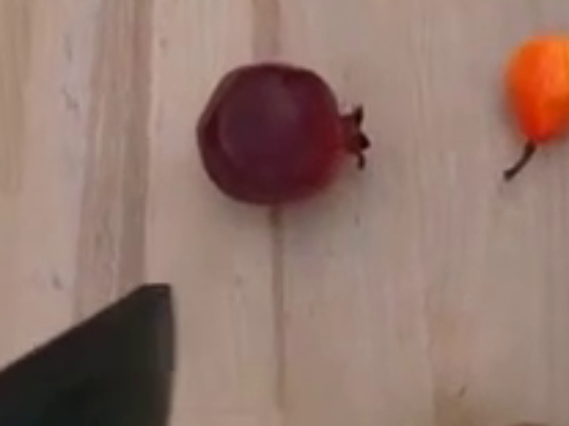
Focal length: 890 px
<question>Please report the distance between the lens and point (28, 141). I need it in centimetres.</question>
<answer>Approx. 32.2 centimeters.</answer>
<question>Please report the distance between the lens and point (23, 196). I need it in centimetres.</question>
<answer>Approx. 31.7 centimeters.</answer>
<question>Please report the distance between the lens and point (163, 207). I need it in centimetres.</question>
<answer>Approx. 30.8 centimeters.</answer>
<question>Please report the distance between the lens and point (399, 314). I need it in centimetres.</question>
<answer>Approx. 28.9 centimeters.</answer>
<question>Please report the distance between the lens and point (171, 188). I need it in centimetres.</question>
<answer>Approx. 31.0 centimeters.</answer>
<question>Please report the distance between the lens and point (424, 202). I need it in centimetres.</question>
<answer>Approx. 29.7 centimeters.</answer>
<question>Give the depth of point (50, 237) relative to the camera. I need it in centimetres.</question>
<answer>Approx. 31.2 centimeters.</answer>
